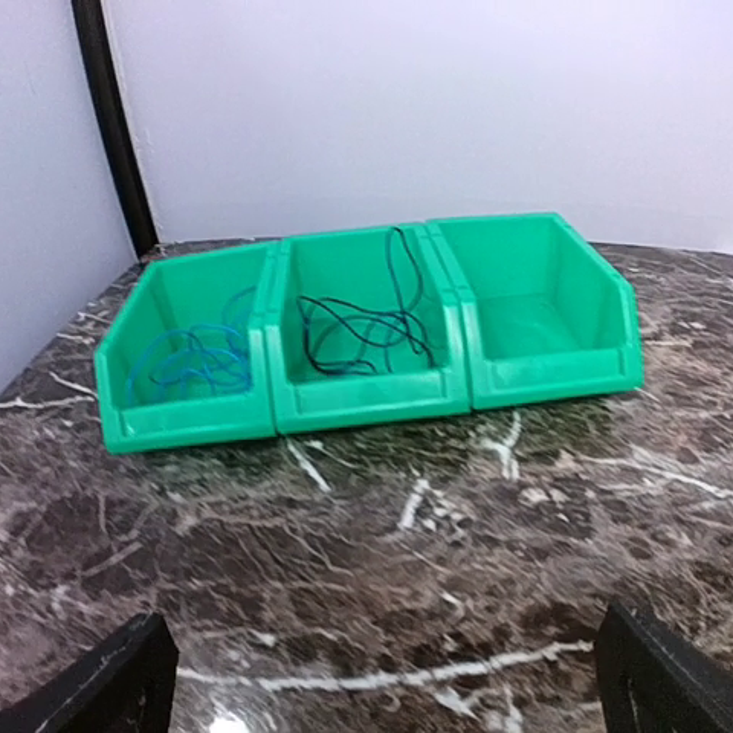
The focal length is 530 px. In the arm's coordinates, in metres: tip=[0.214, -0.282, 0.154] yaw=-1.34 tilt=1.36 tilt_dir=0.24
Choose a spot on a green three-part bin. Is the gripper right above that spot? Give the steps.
Green three-part bin: pixel (526, 313)
Where the gripper would land: below the image
Error right in the image ~ 0.118 m
Error up in the image ~ 0.343 m
Image right, in the arm's axes = (cos(yaw), sin(yaw)) = (cos(-1.34), sin(-1.34)) = (0.229, -0.973)
Image up, in the arm's axes = (-sin(yaw), cos(yaw)) = (0.973, 0.229)
Move = error right * image right + error up * image up = 0.118 * (0.229, -0.973) + 0.343 * (0.973, 0.229) = (0.361, -0.036) m
New position = tip + move = (0.214, -0.282) + (0.361, -0.036) = (0.575, -0.318) m
Distance to move = sqrt(0.361**2 + (-0.036)**2) = 0.363 m
Lined up (within 0.02 m)? 0.363 >= 0.02, so no
